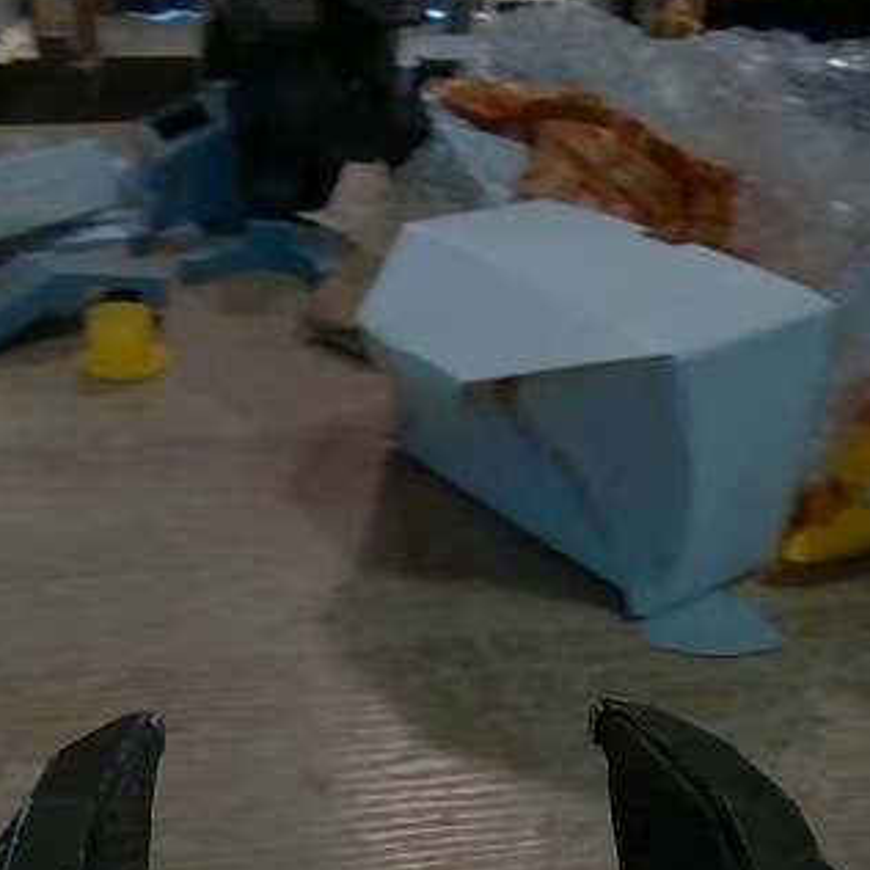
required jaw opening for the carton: 9.8 cm
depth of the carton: 21.9 cm
